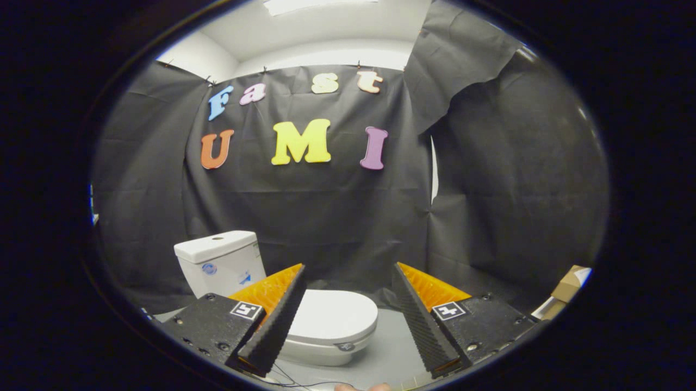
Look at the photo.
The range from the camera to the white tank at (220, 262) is 0.400 m.
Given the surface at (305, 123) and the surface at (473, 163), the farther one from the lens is the surface at (305, 123).
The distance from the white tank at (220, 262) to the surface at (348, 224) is 0.831 m.
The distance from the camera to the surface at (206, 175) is 0.988 m.
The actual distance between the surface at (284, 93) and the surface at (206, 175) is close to 0.934 m.
